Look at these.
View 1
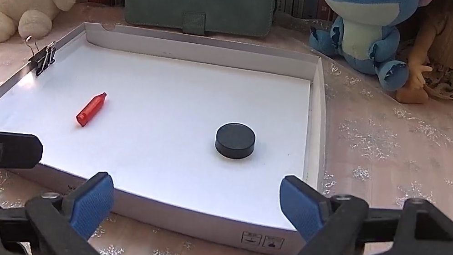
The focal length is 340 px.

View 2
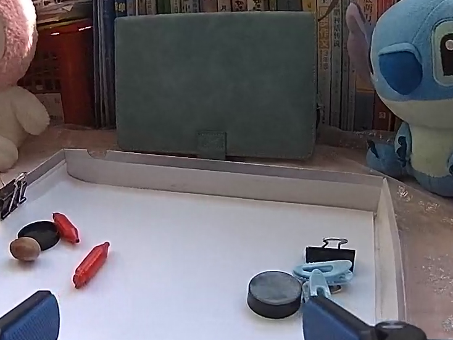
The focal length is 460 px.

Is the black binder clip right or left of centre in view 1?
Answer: left
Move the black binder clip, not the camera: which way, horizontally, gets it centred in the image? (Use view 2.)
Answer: left
